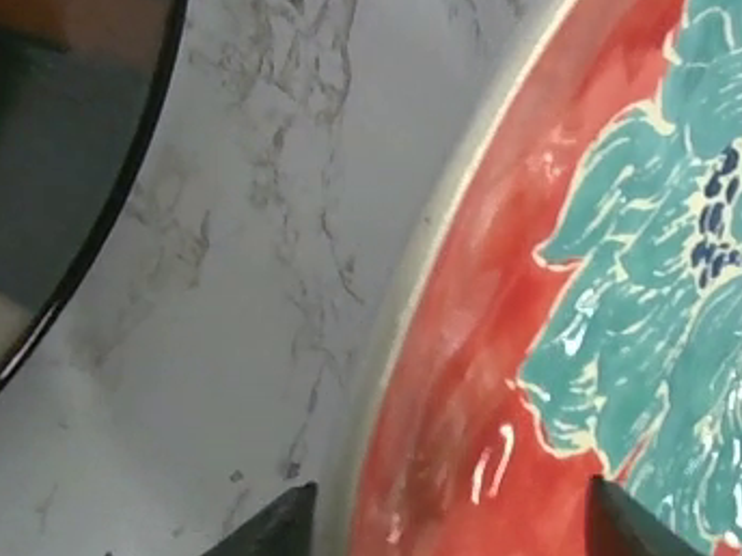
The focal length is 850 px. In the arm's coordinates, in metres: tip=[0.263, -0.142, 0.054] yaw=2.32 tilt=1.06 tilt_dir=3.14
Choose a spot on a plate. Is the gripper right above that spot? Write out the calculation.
Plate: at (615, 300)
Going straight down, the gripper lands at: (449, 501)
Offset right in the picture ≈ 0.049 m
Offset up in the picture ≈ 0.032 m
Picture right, in the arm's axes = (cos(yaw), sin(yaw)) = (cos(2.32), sin(2.32)) = (-0.681, 0.732)
Picture up, in the arm's axes = (-sin(yaw), cos(yaw)) = (-0.732, -0.681)
Move = offset right · picture right + offset up · picture up = 0.049 · (-0.681, 0.732) + 0.032 · (-0.732, -0.681) = (-0.057, 0.014) m
New position = tip + move = (0.263, -0.142) + (-0.057, 0.014) = (0.206, -0.128) m
Length of the move = √((-0.057)² + 0.014²) = 0.059 m
Lined up (within 0.02 m)? 0.059 ≥ 0.02, so no
